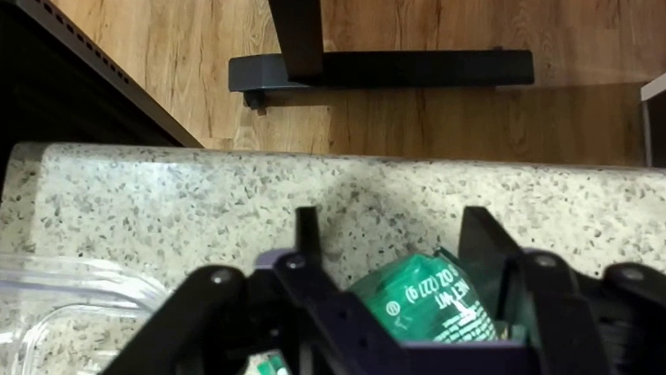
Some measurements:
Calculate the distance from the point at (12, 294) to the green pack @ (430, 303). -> 8.2 in
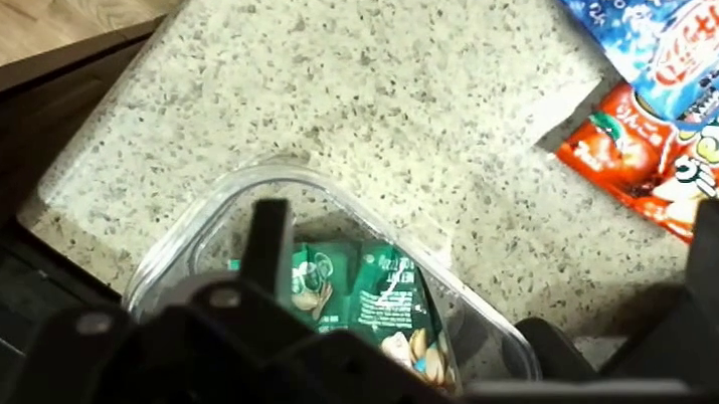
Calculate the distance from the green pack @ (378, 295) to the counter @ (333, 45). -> 5.2 in
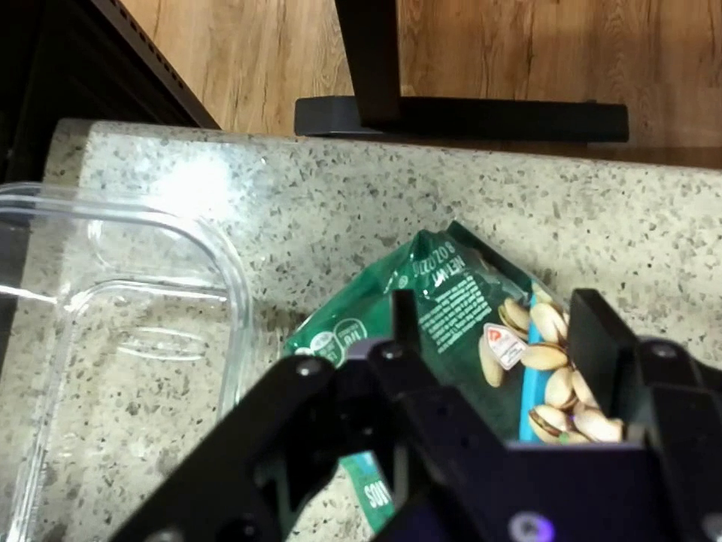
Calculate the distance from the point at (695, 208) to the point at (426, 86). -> 40.0 in
